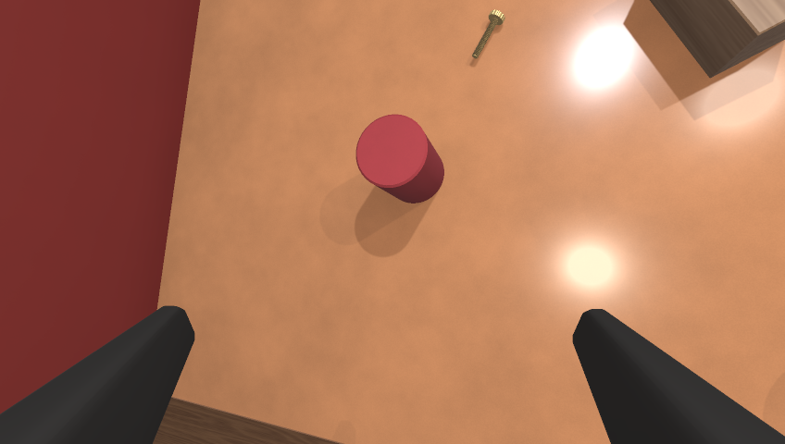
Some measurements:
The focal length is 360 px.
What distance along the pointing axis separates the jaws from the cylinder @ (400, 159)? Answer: I'd say 0.134 metres.
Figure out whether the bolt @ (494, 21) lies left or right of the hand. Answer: For the bolt @ (494, 21), it's right.
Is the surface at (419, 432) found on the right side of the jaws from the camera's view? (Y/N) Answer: Y
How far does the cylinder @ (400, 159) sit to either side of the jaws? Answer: Estimate: 0.008 metres to the right.
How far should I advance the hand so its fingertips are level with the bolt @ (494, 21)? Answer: Roughly 0.236 metres ahead of the tips.
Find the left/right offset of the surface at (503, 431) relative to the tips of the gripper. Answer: Approximately 0.077 metres to the right.
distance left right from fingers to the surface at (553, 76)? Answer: Probably 0.118 metres to the right.
